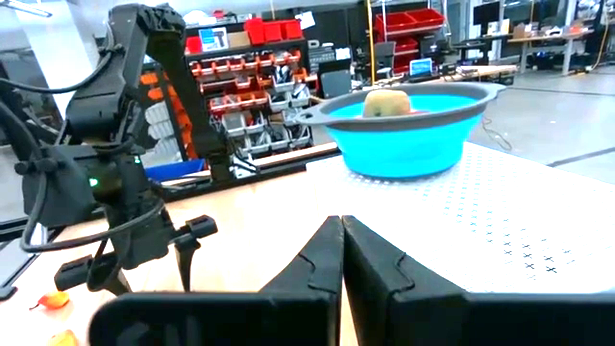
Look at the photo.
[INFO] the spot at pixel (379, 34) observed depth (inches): 178.3
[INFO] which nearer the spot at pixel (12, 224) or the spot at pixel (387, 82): spot at pixel (12, 224)
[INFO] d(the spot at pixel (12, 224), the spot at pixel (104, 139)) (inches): 22.7
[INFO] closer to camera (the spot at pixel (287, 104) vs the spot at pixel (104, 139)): spot at pixel (104, 139)
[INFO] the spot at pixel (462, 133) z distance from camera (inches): 12.1
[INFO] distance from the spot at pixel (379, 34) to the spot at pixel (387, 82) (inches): 90.8
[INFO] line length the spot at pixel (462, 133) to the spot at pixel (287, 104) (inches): 82.3
